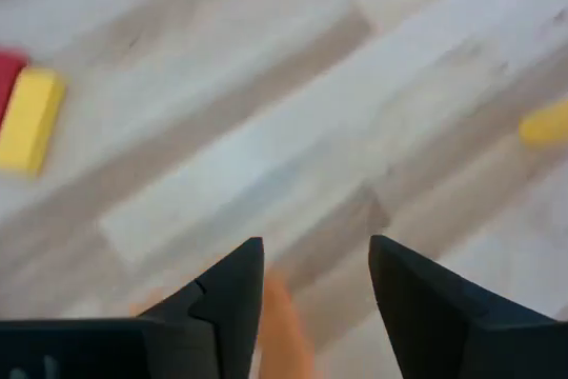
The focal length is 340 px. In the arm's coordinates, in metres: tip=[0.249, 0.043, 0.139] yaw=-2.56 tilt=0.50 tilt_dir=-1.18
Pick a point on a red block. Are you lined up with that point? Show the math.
Red block: at (3, 62)
Where the gripper would land: (278, 247)
Offset right in the image ~ -0.203 m
Offset up in the image ~ 0.135 m
Image right, in the arm's axes = (cos(yaw), sin(yaw)) = (cos(-2.56), sin(-2.56)) = (-0.836, -0.549)
Image up, in the arm's axes = (-sin(yaw), cos(yaw)) = (0.549, -0.836)
Move = offset right * image right + offset up * image up = -0.203 * (-0.836, -0.549) + 0.135 * (0.549, -0.836) = (0.244, -0.001) m
New position = tip + move = (0.249, 0.043) + (0.244, -0.001) = (0.493, 0.042) m
Length of the move = sqrt(0.244**2 + (-0.001)**2) = 0.244 m
Lined up (within 0.02 m)? 0.244 >= 0.02, so no
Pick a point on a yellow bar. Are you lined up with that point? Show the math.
Yellow bar: at (22, 142)
Where the gripper would land: (278, 247)
Offset right in the image ~ -0.184 m
Offset up in the image ~ 0.075 m
Image right, in the arm's axes = (cos(yaw), sin(yaw)) = (cos(-2.56), sin(-2.56)) = (-0.836, -0.549)
Image up, in the arm's axes = (-sin(yaw), cos(yaw)) = (0.549, -0.836)
Move = offset right * image right + offset up * image up = -0.184 * (-0.836, -0.549) + 0.075 * (0.549, -0.836) = (0.195, 0.038) m
New position = tip + move = (0.249, 0.043) + (0.195, 0.038) = (0.444, 0.081) m
Length of the move = sqrt(0.195**2 + 0.038**2) = 0.199 m
Lined up (within 0.02 m)? 0.199 >= 0.02, so no
